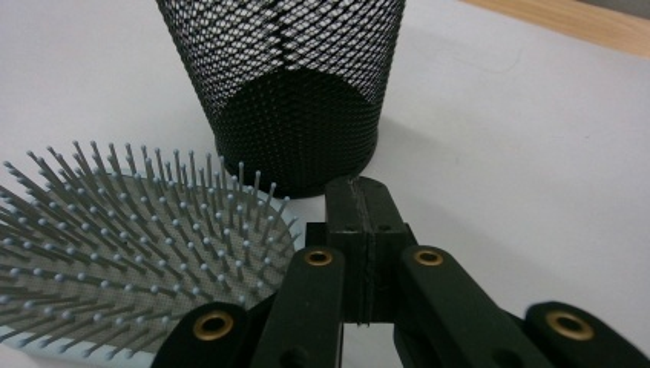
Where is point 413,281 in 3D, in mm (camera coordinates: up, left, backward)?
(-18, -17, -62)

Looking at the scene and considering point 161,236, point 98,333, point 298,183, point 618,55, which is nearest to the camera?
point 98,333

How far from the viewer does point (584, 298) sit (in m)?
0.130

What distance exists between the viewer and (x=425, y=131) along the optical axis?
7.01 inches

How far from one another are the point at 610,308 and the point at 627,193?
61 millimetres

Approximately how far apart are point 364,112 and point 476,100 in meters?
0.094

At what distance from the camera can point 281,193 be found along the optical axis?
153mm

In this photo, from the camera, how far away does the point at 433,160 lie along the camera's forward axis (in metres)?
0.167

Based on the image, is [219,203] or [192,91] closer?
[219,203]

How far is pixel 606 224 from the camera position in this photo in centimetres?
14.7

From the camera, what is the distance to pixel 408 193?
0.157 m

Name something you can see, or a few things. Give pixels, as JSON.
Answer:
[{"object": "black wire-mesh cylindrical cup", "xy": [293, 85]}]

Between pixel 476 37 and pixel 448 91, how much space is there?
6.1 cm

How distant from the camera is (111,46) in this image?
0.218m

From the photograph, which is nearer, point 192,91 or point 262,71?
point 262,71

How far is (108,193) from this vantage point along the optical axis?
0.401 feet

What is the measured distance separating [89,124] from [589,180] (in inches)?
10.19

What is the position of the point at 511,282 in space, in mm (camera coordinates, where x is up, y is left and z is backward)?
(-40, -75, -133)
